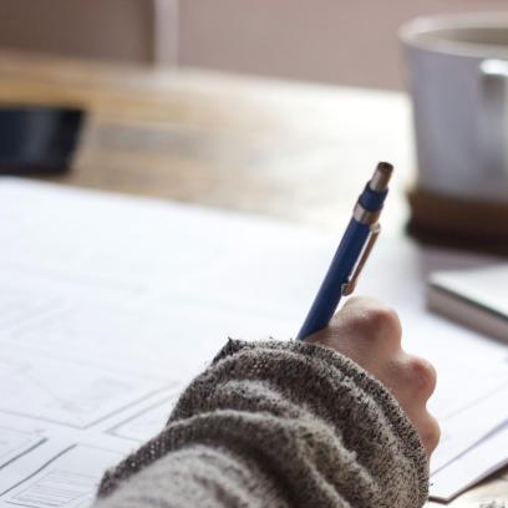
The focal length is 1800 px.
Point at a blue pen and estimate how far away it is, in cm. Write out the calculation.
Location: (350, 252)
Opposite edges: (301, 339), (390, 164)
Size in pixels = √((390 - 301)² + (339 - 164)²) = 196 px
Real size ≈ 6.6 cm
Depth = focal length · real size / size in pixels = 1800 · 6.6 / 196 = 60.6 cm
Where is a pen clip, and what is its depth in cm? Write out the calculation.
Location: (361, 260)
Opposite edges: (345, 294), (379, 224)
Size in pixels = √((379 - 345)² + (294 - 224)²) = 78 px
Real size ≈ 2.6 cm
Depth = focal length · real size / size in pixels = 1800 · 2.6 / 78 = 60.0 cm
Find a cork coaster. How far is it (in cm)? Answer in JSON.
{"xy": [494, 219], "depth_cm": 91.4}
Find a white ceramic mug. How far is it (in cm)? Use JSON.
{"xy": [503, 103], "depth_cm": 87.5}
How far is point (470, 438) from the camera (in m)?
0.651
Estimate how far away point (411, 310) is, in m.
0.797
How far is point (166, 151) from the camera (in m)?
1.092
